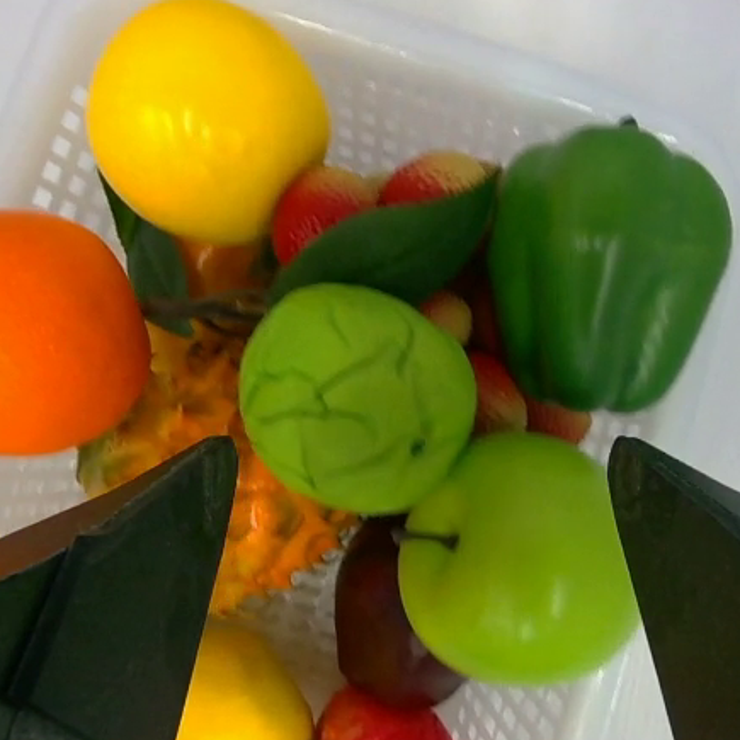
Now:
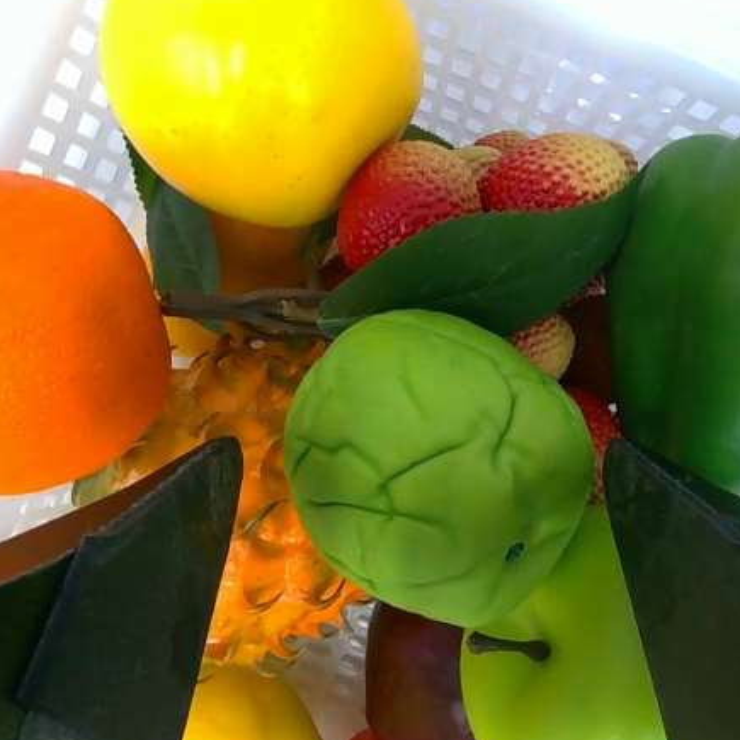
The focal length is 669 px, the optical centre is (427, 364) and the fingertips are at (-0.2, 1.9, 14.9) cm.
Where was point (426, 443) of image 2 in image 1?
[348, 359]
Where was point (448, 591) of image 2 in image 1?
[369, 474]
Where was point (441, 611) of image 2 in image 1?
[367, 496]
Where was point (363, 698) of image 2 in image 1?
[335, 654]
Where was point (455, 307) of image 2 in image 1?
[367, 282]
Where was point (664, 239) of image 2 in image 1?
[515, 219]
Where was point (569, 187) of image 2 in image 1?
[437, 186]
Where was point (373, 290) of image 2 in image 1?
[302, 275]
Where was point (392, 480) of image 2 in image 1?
[324, 389]
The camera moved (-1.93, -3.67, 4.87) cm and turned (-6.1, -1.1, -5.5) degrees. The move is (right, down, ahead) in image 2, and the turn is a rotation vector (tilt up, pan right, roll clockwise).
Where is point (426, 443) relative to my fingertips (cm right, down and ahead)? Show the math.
In image 1: (348, 359)
Lens distortion: small
Corrected for the turn = (348, 359) rotated by (6.1, 1.1, 5.5) degrees = (365, 281)
Shift in y = 281 - 443 = -162 px
Pixels from centre = 281 - 364 = -83 px
Depth = (focal length * move down - pixels from centre * move ahead) / shift = (669 * (-3.67) - (-83) * 4.87) / (-162) = (-2455.23 - (-404.21)) / (-162) = -2051.02 / (-162) = 12.7 cm
Right of the camera = (x - centre x) * depth / focal length = (426 - 427) * 12.7 / 669 = 0.0 cm
Down from the camera = (y - centre y) * depth / focal length = (443 - 364) * 12.7 / 669 = 1.5 cm
From the fingertips = (right, down, depth) - fingertips = (0.0, 1.5, 12.7) - (-0.2, 1.9, 14.9) = (0.2, -0.4, -2.2) cm
Would the fingertips close on that exact spot? no
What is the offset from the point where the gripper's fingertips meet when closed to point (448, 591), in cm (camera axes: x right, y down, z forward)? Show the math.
In image 1: (369, 474)
Lens distortion: small
Corrected for the turn = (369, 474) rotated by (6.1, 1.1, 5.5) degrees = (376, 396)
Shift in y = 396 - 591 = -195 px
Pixels from centre = 396 - 364 = 32 px
Depth = (focal length * move down - pixels from centre * move ahead) / shift = (669 * (-3.67) - 32 * 4.87) / (-195) = (-2455.23 - 155.84) / (-195) = -2611.07 / (-195) = 13.4 cm
Right of the camera = (x - centre x) * depth / focal length = (448 - 427) * 13.4 / 669 = 0.4 cm
Down from the camera = (y - centre y) * depth / focal length = (591 - 364) * 13.4 / 669 = 4.5 cm
From the fingertips = (right, down, depth) - fingertips = (0.4, 4.5, 13.4) - (-0.2, 1.9, 14.9) = (0.6, 2.6, -1.5) cm
Would the fingertips close on that exact spot? maybe
